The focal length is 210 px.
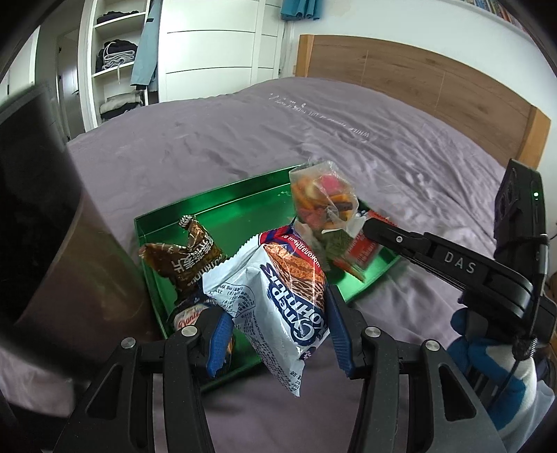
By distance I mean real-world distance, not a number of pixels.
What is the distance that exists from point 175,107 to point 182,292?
0.867m

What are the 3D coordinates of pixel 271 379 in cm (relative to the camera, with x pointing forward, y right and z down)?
(14.5, -0.6, 11.8)

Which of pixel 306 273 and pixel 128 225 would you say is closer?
pixel 306 273

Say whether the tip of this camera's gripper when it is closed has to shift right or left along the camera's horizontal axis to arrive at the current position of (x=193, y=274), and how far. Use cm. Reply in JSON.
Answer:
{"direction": "left", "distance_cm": 7.7}

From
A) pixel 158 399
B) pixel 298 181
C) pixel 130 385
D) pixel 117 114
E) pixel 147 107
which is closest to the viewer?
pixel 130 385

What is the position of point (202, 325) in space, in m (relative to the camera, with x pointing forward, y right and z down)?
(0.080, -0.032, 0.038)

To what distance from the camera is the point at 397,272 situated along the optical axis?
245 mm

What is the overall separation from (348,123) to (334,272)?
0.532 meters

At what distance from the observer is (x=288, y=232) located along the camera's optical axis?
0.384 ft

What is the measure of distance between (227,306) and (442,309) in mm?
253

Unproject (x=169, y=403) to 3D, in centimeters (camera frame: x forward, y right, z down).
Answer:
(3.9, -3.0, 4.7)

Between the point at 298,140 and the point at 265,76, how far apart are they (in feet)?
4.505

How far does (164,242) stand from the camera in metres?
0.248

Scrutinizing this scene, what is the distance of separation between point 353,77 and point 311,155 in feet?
3.183

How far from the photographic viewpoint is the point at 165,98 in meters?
1.023

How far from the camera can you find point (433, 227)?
1.003 feet

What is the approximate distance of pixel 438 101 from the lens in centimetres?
62.1

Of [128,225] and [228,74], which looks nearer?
[128,225]

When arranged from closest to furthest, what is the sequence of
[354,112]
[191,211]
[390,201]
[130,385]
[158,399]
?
[130,385]
[158,399]
[191,211]
[390,201]
[354,112]

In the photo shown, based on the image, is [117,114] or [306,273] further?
[117,114]

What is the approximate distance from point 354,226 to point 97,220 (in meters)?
0.205

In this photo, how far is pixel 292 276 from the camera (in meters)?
0.100

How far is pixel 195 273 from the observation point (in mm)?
181

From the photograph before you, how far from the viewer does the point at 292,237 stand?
4.55 inches

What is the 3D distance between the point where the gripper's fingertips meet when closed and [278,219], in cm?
17.4

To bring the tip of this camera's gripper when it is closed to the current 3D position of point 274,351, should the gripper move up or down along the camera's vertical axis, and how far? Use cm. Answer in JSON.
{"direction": "down", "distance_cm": 2.1}

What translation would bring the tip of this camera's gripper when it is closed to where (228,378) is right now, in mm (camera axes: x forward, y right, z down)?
(6, -40, 78)
